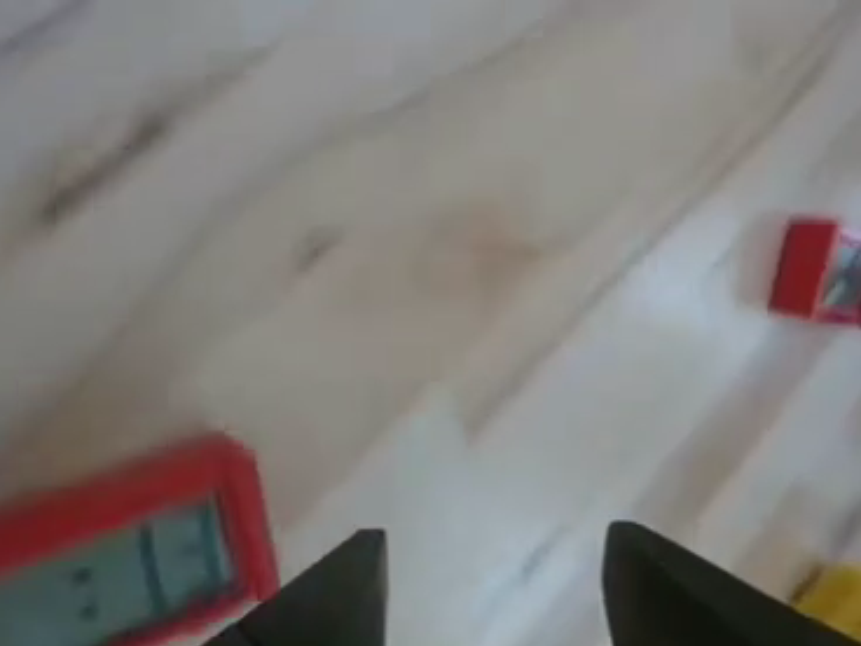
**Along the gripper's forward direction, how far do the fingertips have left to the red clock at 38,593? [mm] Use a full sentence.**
The along-axis distance from the fingertips to the red clock at 38,593 works out to 14 mm.

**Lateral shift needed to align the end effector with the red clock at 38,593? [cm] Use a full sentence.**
The left/right displacement of the red clock at 38,593 relative to the tool tip is 7.8 cm to the left.

